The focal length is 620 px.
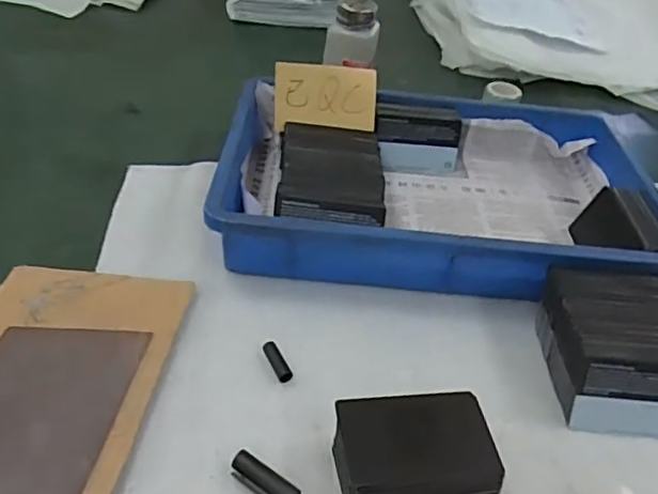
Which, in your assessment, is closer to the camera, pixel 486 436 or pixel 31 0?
pixel 486 436

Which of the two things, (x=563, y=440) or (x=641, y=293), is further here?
(x=641, y=293)

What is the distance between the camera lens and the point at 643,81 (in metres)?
0.83

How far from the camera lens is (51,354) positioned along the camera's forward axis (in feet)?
1.32

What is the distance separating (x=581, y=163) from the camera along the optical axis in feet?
2.10

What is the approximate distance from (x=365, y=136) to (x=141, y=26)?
0.44 metres

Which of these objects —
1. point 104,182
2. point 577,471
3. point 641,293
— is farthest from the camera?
point 104,182

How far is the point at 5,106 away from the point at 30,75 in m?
0.07

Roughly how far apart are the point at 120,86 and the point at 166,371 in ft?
1.37

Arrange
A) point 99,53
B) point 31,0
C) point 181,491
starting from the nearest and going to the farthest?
1. point 181,491
2. point 99,53
3. point 31,0

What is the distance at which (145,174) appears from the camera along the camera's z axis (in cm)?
57.1

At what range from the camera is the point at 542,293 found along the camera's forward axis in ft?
1.50

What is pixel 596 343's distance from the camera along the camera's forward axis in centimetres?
40.0

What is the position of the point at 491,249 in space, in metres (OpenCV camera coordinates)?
(0.120, 0.002, 0.457)

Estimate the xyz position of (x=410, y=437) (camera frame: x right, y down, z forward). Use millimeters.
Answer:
(46, 107, 347)

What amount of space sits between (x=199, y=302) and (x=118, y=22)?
0.55m

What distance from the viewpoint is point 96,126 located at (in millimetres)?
634

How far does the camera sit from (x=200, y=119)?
2.154 ft

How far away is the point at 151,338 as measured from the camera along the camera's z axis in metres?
0.42

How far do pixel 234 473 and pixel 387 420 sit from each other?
91 millimetres

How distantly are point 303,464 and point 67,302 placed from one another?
20.3cm

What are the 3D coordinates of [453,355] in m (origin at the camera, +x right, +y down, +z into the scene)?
(0.089, 0.077, 0.443)

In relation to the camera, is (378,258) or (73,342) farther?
(378,258)
